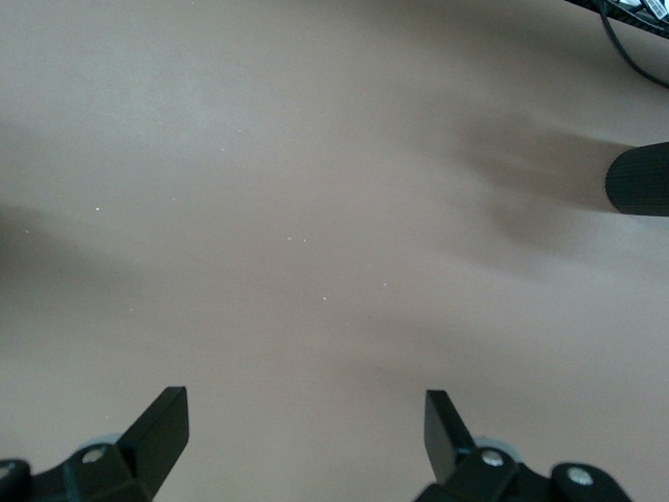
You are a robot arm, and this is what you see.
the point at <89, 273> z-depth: 56.5 cm
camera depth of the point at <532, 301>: 59.3 cm
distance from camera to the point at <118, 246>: 56.1 cm
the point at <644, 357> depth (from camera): 61.1 cm
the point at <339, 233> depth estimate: 57.0 cm
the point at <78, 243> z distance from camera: 55.8 cm
